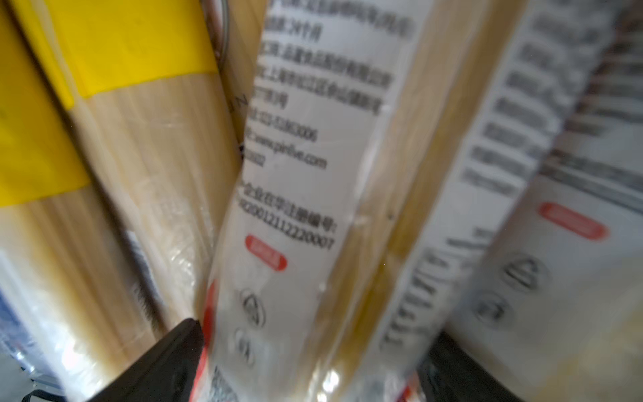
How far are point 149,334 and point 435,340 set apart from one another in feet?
0.41

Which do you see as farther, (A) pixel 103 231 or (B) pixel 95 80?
(A) pixel 103 231

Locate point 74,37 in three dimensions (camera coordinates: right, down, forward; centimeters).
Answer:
(-6.4, -4.2, 6.1)

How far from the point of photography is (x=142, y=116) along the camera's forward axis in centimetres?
6.7

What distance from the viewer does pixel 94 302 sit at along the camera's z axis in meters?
0.09

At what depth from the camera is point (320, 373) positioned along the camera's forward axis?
6.8 centimetres

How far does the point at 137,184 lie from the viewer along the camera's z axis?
0.243 feet

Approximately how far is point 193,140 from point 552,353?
11.8 cm

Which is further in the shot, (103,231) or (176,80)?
(103,231)

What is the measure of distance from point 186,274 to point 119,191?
3.5 centimetres

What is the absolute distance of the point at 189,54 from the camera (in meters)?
0.06

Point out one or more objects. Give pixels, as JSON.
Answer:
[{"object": "white-labelled bag", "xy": [305, 174]}]

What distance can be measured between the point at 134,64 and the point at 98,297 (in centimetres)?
8.4

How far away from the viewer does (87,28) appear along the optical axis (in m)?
0.06

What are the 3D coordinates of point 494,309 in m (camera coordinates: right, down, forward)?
(0.060, 0.032, 0.072)

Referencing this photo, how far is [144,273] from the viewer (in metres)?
0.10

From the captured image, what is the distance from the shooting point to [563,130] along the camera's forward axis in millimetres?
62
